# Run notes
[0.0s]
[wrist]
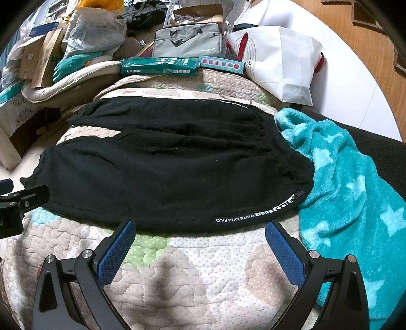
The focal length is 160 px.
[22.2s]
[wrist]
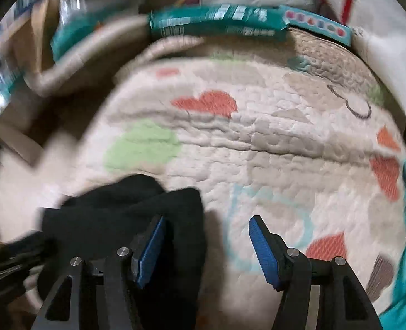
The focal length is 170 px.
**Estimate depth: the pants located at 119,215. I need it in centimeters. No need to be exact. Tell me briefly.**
It's about 12 centimetres away.

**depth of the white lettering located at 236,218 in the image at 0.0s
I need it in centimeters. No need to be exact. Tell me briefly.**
It's roughly 19 centimetres from the lens.

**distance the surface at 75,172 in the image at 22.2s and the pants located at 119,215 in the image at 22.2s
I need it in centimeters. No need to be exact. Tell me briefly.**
Straight line: 15 centimetres.

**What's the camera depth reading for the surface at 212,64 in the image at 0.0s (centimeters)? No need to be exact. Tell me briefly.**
It's about 57 centimetres away.

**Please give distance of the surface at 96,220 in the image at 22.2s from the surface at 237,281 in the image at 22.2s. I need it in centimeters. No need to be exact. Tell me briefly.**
Roughly 14 centimetres in a straight line.

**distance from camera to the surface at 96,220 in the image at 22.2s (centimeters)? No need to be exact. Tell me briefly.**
Its depth is about 12 centimetres.

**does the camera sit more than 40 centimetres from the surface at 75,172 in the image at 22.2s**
No

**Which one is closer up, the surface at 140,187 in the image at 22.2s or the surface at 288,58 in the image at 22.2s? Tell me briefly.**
I'd say the surface at 140,187 in the image at 22.2s.

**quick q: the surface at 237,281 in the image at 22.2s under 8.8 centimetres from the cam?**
No

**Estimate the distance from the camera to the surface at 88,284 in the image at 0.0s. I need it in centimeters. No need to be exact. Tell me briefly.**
It's 4 centimetres away.

